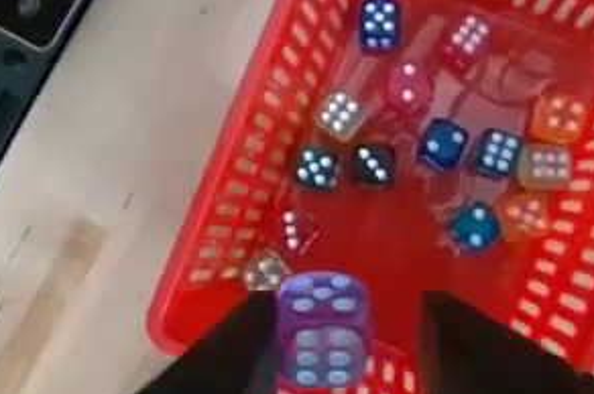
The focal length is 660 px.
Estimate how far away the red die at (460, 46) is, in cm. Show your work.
Real size ≈ 1.8 cm
Endpoints: (445, 62), (485, 22)
Size in pixels = sqrt((485 - 445)^2 + (62 - 22)^2) = 57 px
Distance from the camera = focal length * real size / size in pixels = 660 * 1.8 / 57 = 20.8 cm
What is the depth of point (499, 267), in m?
0.223
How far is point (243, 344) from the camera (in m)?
0.083
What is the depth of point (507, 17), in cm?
22.4
